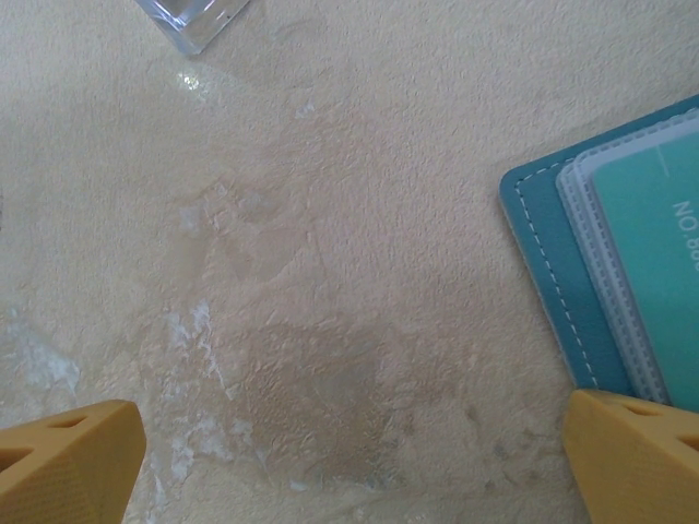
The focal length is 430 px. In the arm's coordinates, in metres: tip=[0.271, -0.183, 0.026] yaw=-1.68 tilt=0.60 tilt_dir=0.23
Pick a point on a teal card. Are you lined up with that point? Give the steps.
Teal card: at (647, 190)
Spot straight below the gripper: (360, 401)
Offset right in the picture: about 0.061 m
Offset up in the picture: about 0.046 m
Picture right, in the arm's axes = (cos(yaw), sin(yaw)) = (cos(-1.68), sin(-1.68)) = (-0.109, -0.994)
Picture up, in the arm's axes = (-sin(yaw), cos(yaw)) = (0.994, -0.109)
Move = offset right * picture right + offset up * picture up = 0.061 * (-0.109, -0.994) + 0.046 * (0.994, -0.109) = (0.039, -0.066) m
New position = tip + move = (0.271, -0.183) + (0.039, -0.066) = (0.310, -0.249) m
Distance to move = sqrt(0.039^2 + (-0.066)^2) = 0.077 m
Lined up (within 0.02 m)? 0.077 >= 0.02, so no
